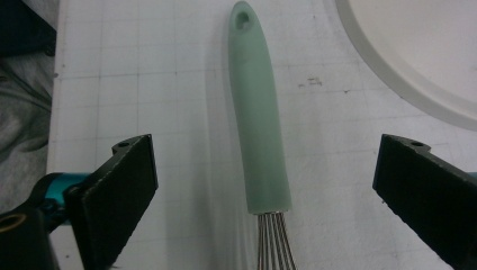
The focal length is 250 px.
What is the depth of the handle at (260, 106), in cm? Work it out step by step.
Real size: about 2.2 cm
Endpoints: (236, 110), (277, 104)
Size in pixels = sqrt((277 - 236)^2 + (110 - 104)^2) = 41 px
Distance from the camera = focal length * real size / size in pixels = 250 * 2.2 / 41 = 13.4 cm
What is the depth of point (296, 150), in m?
0.145
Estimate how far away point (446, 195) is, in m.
0.068
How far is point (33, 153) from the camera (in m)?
0.235
